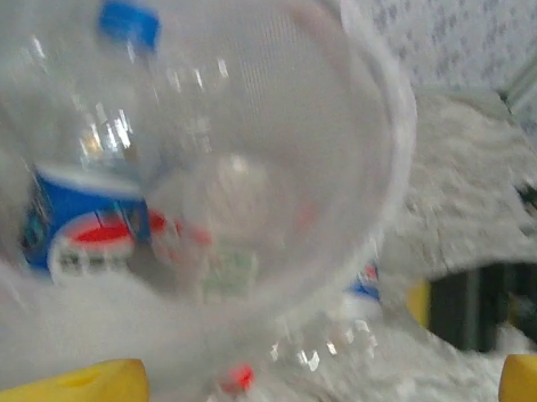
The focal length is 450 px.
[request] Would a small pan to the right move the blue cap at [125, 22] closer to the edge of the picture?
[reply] Yes
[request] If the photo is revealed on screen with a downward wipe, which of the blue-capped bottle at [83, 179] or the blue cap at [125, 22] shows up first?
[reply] The blue cap
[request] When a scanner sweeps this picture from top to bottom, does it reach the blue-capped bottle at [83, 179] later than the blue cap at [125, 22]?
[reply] Yes
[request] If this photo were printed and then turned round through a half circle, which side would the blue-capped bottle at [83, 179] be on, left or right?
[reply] Right
